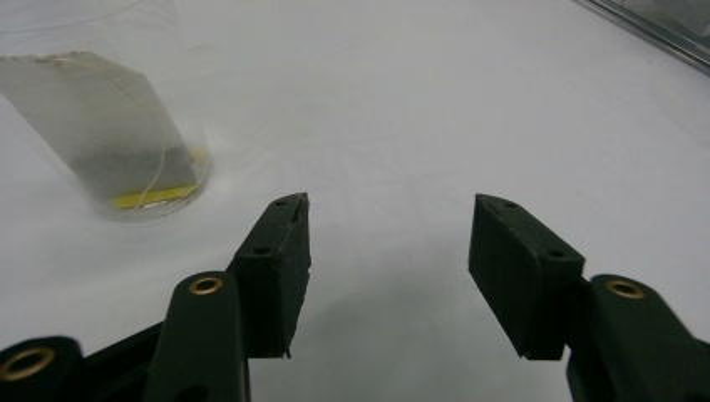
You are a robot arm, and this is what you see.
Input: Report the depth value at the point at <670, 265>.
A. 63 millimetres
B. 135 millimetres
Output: B.
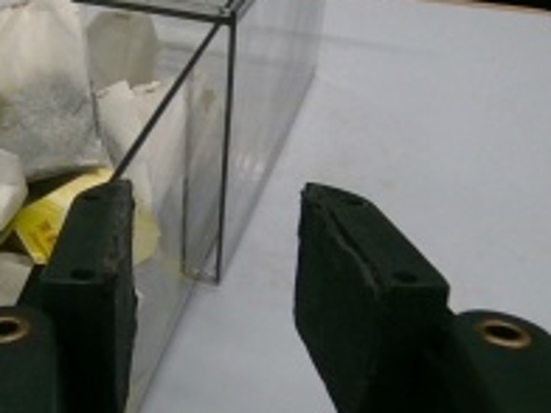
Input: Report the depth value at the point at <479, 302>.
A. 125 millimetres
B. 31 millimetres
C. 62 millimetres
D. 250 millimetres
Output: D.
